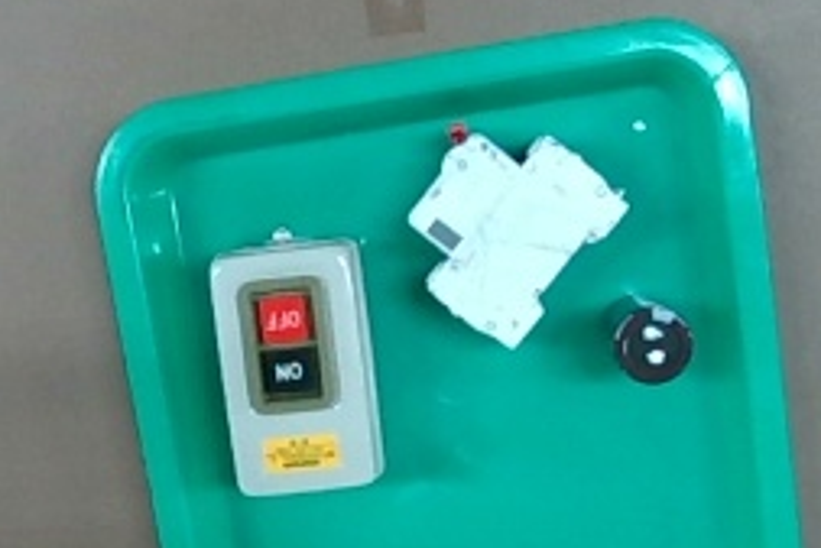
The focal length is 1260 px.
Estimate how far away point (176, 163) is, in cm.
52.4
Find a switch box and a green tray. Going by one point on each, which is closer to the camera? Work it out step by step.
Switch box: at (290, 303), depth ~ 48.7 cm
Green tray: at (588, 530), depth ~ 54.5 cm
Depths: 48.7 < 54.5
Closer to the camera: switch box
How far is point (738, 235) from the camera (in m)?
0.50
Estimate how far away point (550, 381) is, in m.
0.54
